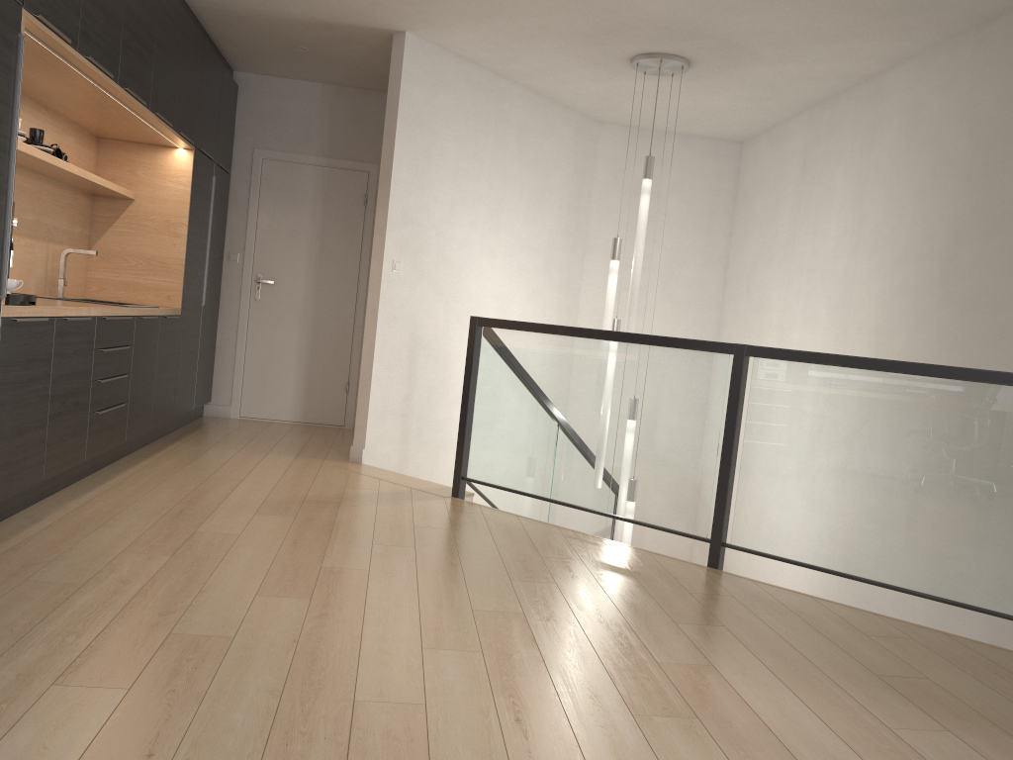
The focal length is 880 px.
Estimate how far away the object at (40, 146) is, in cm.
431.9
